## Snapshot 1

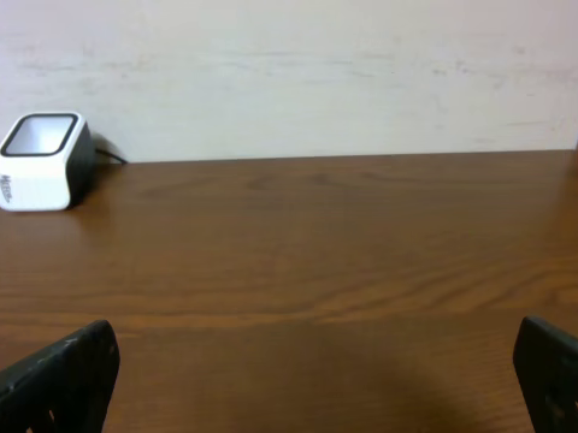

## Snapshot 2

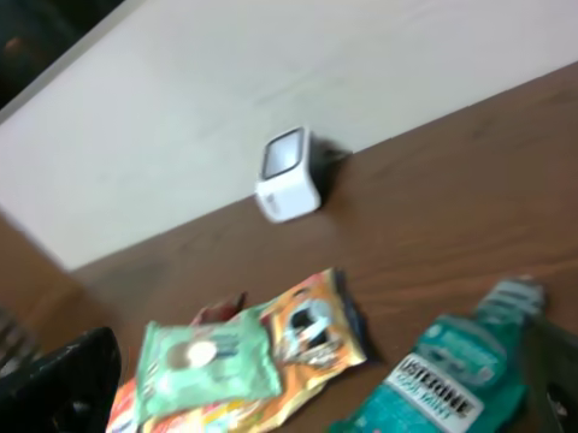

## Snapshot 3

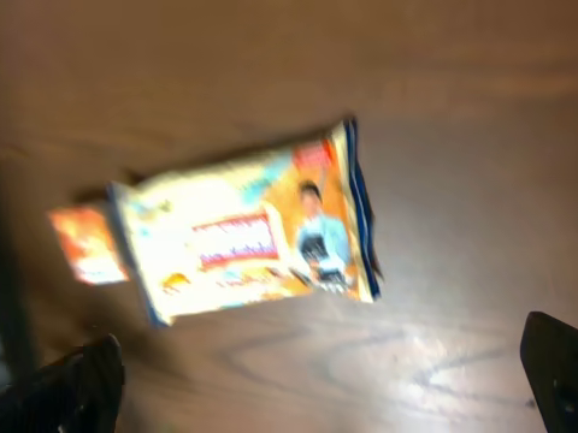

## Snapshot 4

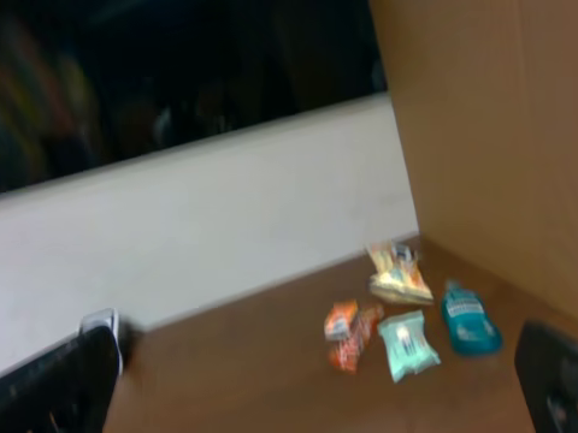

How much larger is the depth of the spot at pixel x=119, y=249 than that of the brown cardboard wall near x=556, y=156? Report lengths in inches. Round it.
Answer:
14 inches.
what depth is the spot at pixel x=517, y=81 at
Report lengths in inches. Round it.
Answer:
22 inches.
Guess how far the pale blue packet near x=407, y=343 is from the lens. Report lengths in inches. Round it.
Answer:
25 inches.
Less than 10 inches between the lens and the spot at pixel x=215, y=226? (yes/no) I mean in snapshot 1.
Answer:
No.
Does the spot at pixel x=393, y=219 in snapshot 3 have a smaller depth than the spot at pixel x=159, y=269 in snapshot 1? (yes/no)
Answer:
Yes.
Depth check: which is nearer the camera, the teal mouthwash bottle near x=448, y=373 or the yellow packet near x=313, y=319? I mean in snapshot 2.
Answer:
The teal mouthwash bottle.
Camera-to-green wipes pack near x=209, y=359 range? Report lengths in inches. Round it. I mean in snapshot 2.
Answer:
12 inches.
